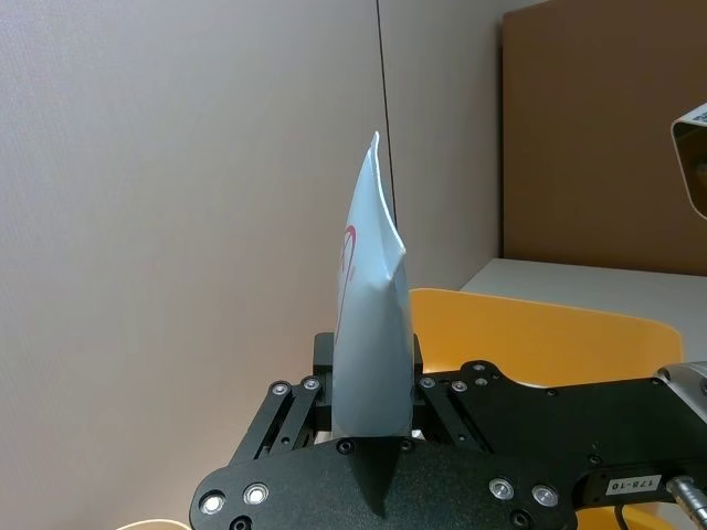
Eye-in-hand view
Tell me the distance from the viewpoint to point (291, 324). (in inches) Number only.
18.7
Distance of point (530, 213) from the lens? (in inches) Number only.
36.9
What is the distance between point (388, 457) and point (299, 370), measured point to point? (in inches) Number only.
15.0
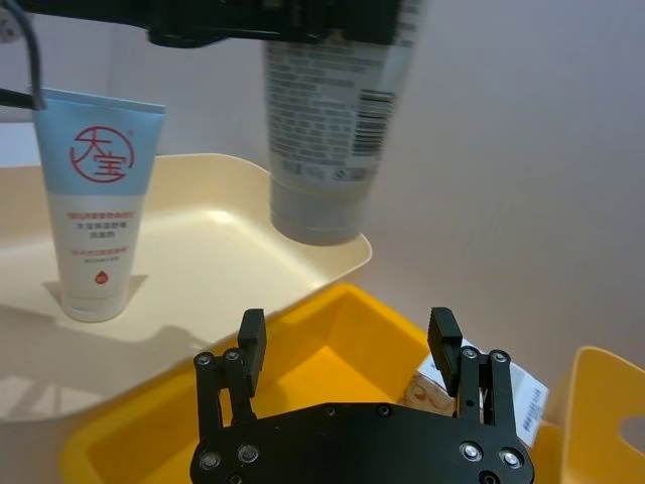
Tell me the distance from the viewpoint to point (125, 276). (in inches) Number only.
12.3
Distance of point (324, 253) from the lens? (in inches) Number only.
18.4
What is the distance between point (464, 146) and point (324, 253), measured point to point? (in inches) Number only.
7.6
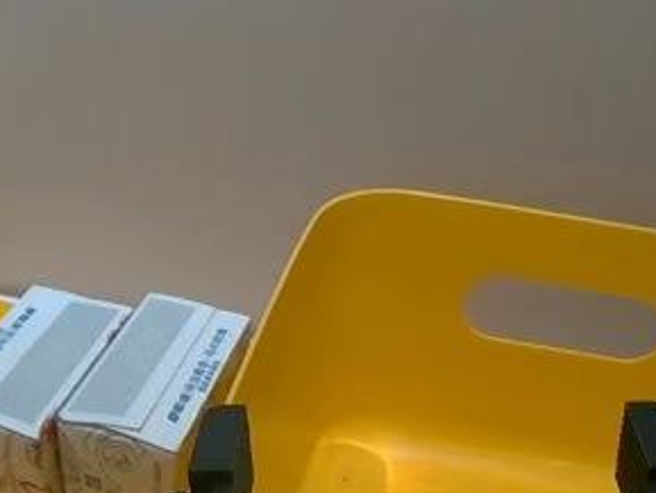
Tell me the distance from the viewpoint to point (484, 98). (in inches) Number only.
14.3
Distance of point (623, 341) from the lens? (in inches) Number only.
15.6
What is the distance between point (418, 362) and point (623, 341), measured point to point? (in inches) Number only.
4.0
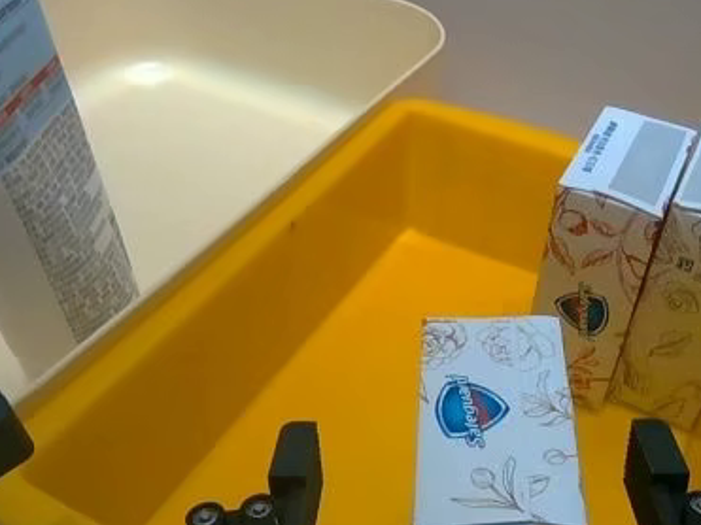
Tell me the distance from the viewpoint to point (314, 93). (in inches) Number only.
18.4
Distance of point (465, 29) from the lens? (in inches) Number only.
16.7
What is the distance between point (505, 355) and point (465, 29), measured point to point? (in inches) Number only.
11.5
